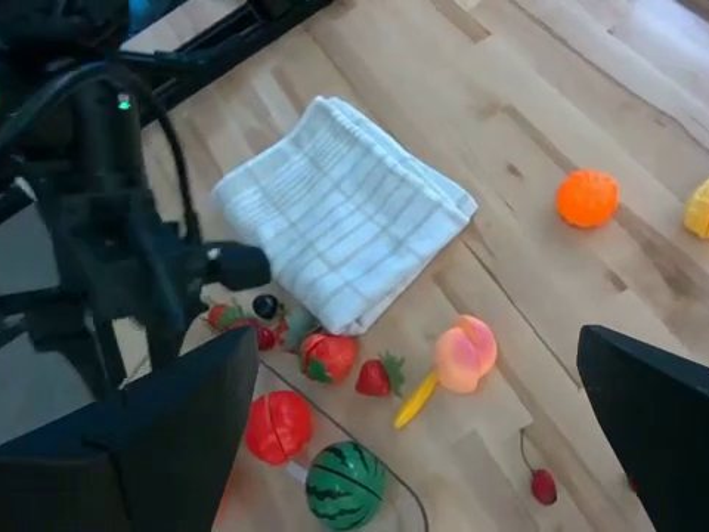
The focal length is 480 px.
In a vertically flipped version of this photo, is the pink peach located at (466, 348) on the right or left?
Right.
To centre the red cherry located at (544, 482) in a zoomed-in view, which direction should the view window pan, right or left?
Right.
